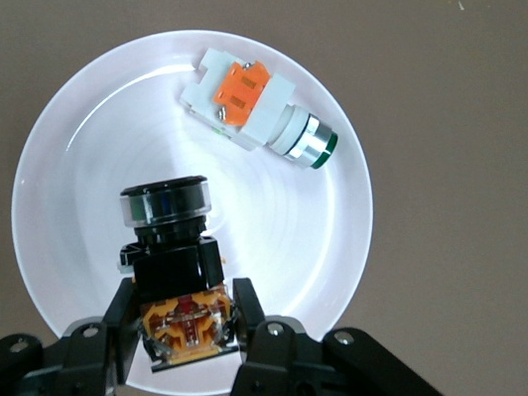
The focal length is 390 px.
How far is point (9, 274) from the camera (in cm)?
19.4
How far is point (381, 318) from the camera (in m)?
0.223
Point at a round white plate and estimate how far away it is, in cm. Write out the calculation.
Location: (291, 226)
Endpoints: (15, 181), (369, 185)
Apparent size = √((369 − 15)² + (185 − 181)²) = 354 px
Real size ≈ 18.2 cm
Distance = focal length × real size / apparent size = 390 × 18.2 / 354 = 20.1 cm
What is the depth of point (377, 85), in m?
0.236
